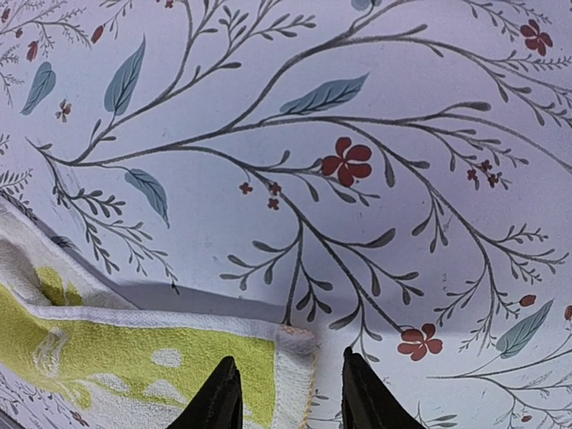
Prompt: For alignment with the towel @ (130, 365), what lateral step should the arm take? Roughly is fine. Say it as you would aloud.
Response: left three inches

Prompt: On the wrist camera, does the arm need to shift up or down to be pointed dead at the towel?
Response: down

